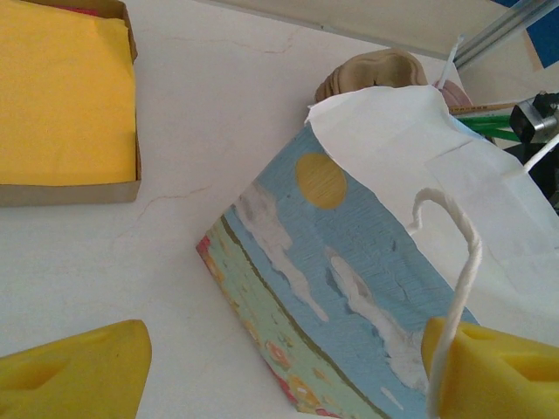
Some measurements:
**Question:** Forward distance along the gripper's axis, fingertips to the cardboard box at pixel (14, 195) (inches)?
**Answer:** ~7.4 in

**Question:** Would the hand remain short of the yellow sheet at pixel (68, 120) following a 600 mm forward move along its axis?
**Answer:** no

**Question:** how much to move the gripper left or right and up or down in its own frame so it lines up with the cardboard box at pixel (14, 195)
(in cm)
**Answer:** 22.4 cm to the left; 4.1 cm down

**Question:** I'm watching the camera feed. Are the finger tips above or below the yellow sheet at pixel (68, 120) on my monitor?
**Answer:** below

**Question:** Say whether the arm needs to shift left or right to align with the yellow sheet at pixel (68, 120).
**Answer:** left

